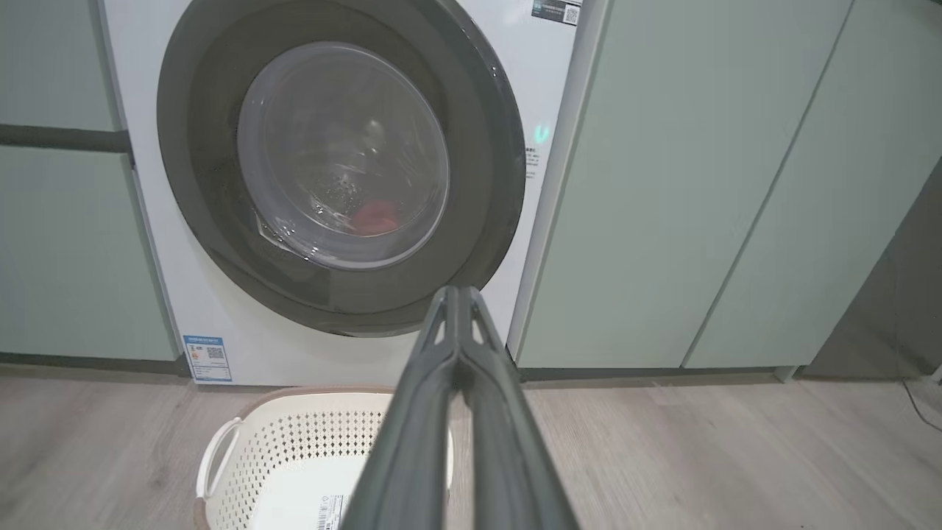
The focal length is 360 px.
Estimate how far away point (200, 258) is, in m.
0.587
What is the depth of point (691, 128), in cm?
59.8
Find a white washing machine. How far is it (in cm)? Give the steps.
Position in the image: (341, 120)
Opposite edges: (140, 192), (539, 192)
Apparent size = 539 - 140 = 399 px
Physical size: about 61.5 cm
Depth = focal length * physical size / apparent size = 360 * 61.5 / 399 = 55.5 cm
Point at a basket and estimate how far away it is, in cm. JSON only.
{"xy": [285, 453], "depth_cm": 59.8}
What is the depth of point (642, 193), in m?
0.639
